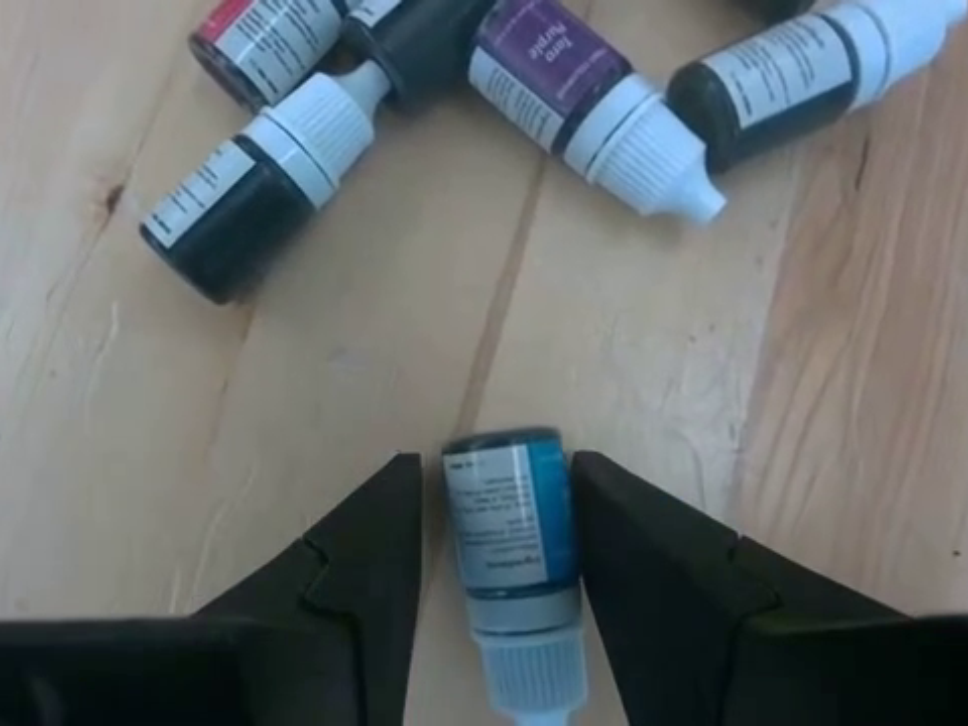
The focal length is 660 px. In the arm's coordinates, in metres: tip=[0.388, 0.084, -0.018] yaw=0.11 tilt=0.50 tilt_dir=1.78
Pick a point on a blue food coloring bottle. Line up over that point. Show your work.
Blue food coloring bottle: pixel (507, 529)
Where the gripper would land: (498, 478)
Error right in the picture ≈ 0.001 m
Error up in the picture ≈ -0.007 m
Picture right, in the arm's axes = (cos(yaw), sin(yaw)) = (cos(0.11), sin(0.11)) = (0.994, 0.110)
Picture up, in the arm's axes = (-sin(yaw), cos(yaw)) = (-0.110, 0.994)
Move = error right × picture right + error up × picture up = 0.001 × (0.994, 0.110) + (-0.007) × (-0.110, 0.994) = (0.002, -0.007) m
Target = tip + move = (0.388, 0.084) + (0.002, -0.007) = (0.390, 0.077) m
Length of the move = √(0.002² + (-0.007)²) = 0.007 m
Lined up already (within 0.02 m)? 0.007 < 0.02, so yes
